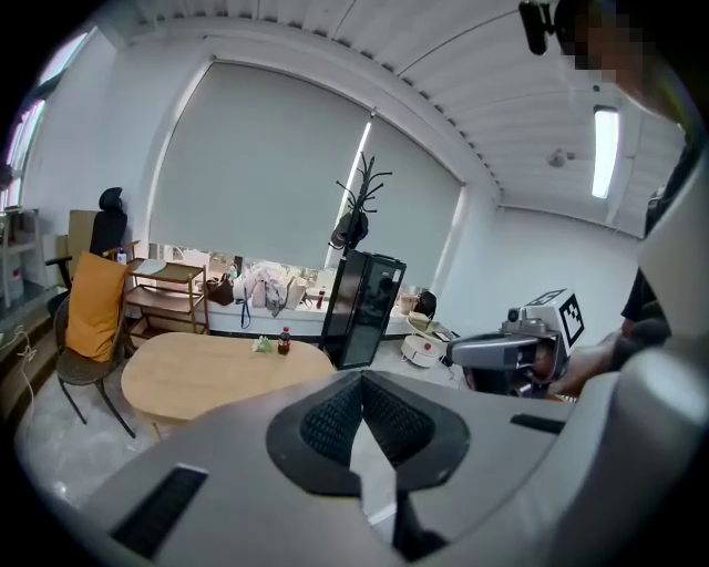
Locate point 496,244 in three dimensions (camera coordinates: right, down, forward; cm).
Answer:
(243.6, -71.9, 235.9)

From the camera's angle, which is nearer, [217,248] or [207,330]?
[207,330]

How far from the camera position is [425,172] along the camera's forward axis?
176.4 centimetres

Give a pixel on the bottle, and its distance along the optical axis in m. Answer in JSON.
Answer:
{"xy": [285, 341], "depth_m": 0.780}

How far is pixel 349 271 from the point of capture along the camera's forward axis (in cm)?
130.5

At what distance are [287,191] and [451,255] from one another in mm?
2260

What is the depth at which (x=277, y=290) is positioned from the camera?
53.38 inches

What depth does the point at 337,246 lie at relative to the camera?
1218 millimetres

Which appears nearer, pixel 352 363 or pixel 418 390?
pixel 418 390

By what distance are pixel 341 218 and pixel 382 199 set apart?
0.757 metres

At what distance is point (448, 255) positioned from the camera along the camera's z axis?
2306 millimetres

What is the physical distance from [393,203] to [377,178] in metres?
0.325

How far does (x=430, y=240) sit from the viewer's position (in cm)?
215.3

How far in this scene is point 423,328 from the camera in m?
1.788

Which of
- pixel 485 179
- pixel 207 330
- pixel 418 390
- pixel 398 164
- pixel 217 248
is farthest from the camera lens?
pixel 485 179

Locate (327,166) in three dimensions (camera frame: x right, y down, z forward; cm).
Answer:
(-26.8, -110.4, 134.8)

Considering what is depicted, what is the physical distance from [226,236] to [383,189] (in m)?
1.586

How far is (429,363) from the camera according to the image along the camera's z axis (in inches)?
66.47
